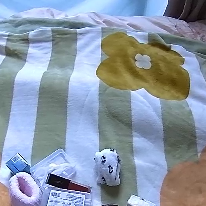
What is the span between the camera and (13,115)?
513mm

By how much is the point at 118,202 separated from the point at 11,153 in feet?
0.796

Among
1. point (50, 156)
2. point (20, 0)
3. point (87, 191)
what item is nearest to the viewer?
point (87, 191)

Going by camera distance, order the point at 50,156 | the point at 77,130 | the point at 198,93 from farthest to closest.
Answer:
the point at 198,93
the point at 77,130
the point at 50,156

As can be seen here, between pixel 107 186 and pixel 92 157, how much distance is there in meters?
0.066

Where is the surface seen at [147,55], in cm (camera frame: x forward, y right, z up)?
(63.0, 12.4, 13.5)

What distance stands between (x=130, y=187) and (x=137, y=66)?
325 mm

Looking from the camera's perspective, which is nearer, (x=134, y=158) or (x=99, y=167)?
(x=99, y=167)

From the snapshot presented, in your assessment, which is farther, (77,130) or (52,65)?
(52,65)

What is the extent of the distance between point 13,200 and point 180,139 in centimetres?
35.3

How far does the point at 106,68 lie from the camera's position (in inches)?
23.81

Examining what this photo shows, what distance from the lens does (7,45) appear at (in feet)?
2.196

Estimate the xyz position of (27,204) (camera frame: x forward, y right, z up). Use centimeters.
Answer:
(33.9, -12.4, -16.3)

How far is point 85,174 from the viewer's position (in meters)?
0.432

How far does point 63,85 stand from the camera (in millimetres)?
541

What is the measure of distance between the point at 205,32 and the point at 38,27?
23.32 inches

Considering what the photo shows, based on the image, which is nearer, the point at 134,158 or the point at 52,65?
the point at 134,158

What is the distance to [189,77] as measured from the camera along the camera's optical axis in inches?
22.72

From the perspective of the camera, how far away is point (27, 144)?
18.53 inches

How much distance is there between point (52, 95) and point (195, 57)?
421 mm

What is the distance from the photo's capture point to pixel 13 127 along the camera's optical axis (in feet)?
1.625

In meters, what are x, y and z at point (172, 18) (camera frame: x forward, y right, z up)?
(0.825, 0.263, 0.332)

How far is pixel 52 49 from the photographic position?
0.672 m
